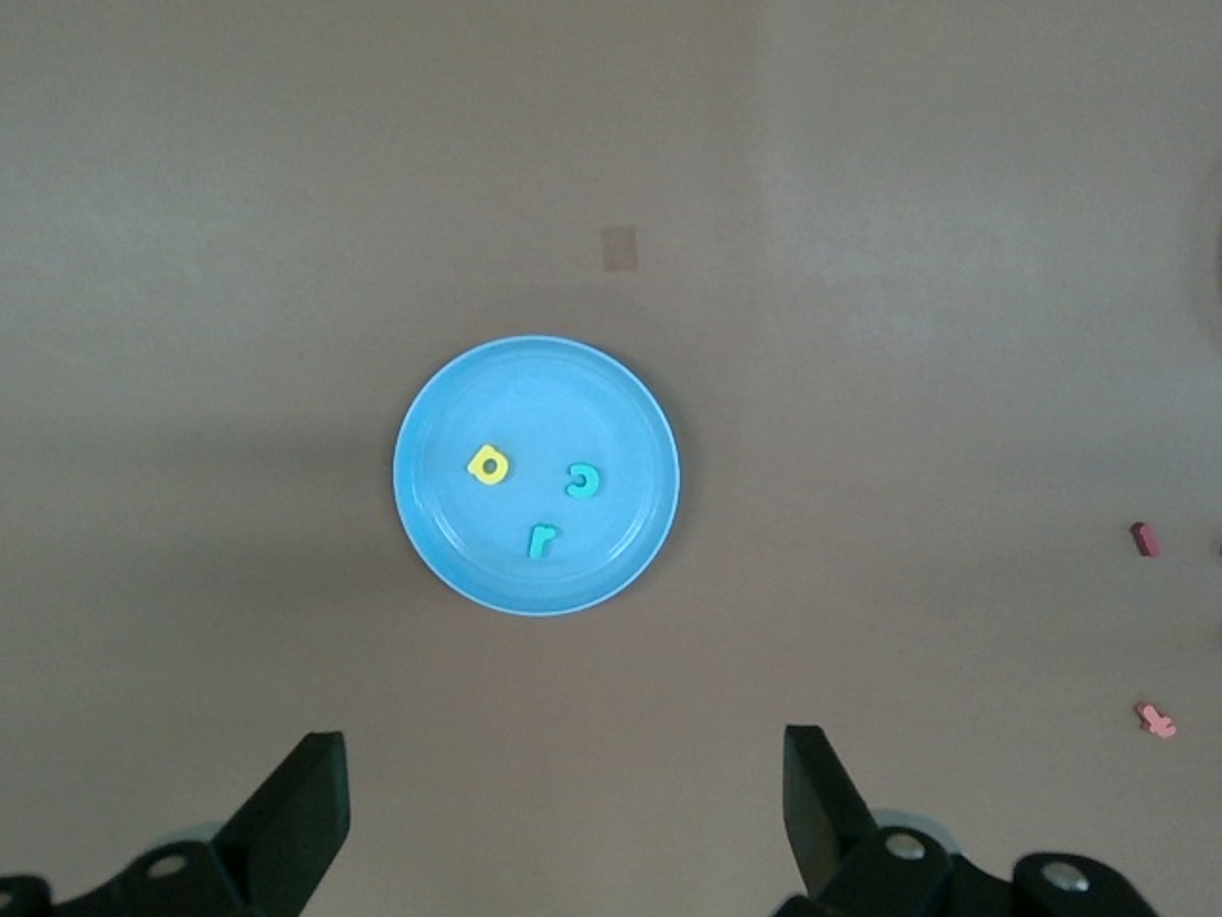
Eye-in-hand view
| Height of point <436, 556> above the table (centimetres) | 2 |
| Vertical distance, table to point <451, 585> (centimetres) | 2 |
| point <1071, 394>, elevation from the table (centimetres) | 0 |
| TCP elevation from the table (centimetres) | 38 |
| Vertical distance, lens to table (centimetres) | 53 |
